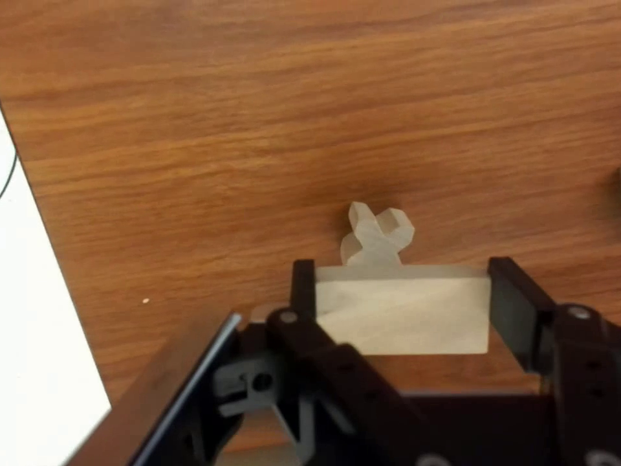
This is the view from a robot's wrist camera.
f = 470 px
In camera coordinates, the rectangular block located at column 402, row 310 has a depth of 16.9 cm.
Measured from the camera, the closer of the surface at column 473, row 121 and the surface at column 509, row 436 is the surface at column 509, row 436.
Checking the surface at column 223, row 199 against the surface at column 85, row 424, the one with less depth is the surface at column 223, row 199.
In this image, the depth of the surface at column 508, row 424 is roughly 8.6 cm.
